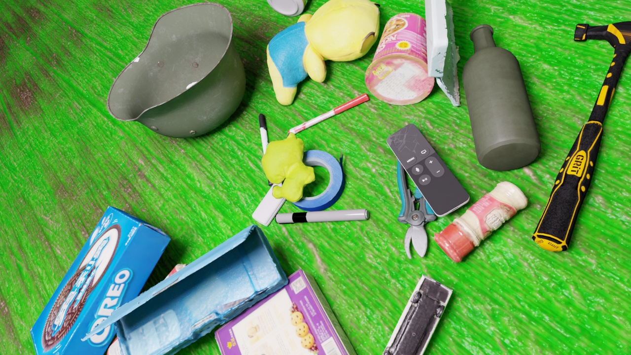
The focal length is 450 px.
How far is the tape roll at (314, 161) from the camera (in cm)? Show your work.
Opposite edges: (318, 150), (318, 210)
True size parallel to the image plane ≈ 8.9 cm
Size in the image = 210 - 150 = 60 px
Distance = focal length · true size / size in the image = 450 · 8.9 / 60 = 66.8 cm
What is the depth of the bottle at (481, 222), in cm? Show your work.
Opposite edges: (443, 250), (520, 189)
True size parallel to the image plane ≈ 11.4 cm
Size in the image = √((520 - 443)² + (250 - 189)²) = 98 px
Distance = focal length · true size / size in the image = 450 · 11.4 / 98 = 52.3 cm
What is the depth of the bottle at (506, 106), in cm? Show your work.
Opposite edges: (483, 24), (512, 169)
True size parallel to the image plane ≈ 19.0 cm
Size in the image = √((512 - 483)² + (169 - 24)²) = 148 px
Distance = focal length · true size / size in the image = 450 · 19.0 / 148 = 57.8 cm
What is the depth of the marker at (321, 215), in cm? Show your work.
Opposite edges: (275, 218), (369, 214)
True size parallel to the image plane ≈ 13.3 cm
Size in the image = √((369 - 275)² + (218 - 214)²) = 94 px
Distance = focal length · true size / size in the image = 450 · 13.3 / 94 = 63.7 cm
